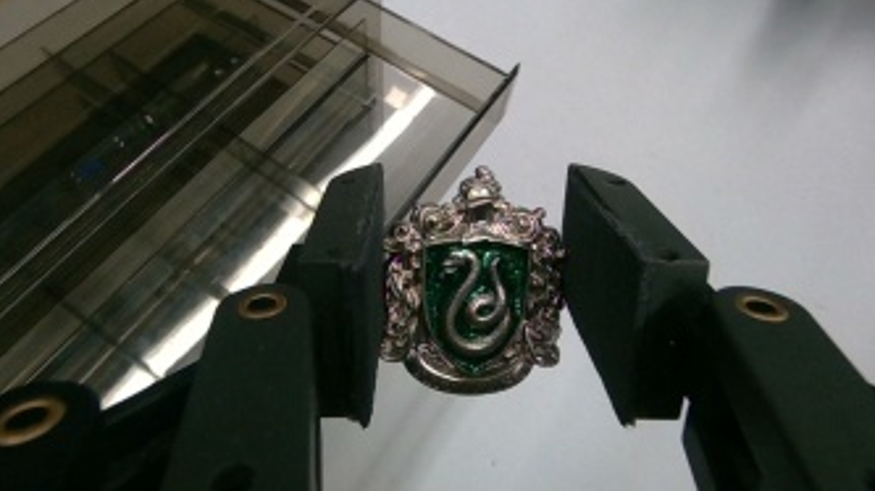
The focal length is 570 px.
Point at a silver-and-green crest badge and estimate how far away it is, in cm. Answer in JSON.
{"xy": [474, 250], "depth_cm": 8.5}
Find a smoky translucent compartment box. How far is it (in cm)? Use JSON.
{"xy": [48, 277], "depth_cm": 15.4}
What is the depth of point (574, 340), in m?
0.257
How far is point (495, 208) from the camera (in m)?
0.091
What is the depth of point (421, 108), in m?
0.318
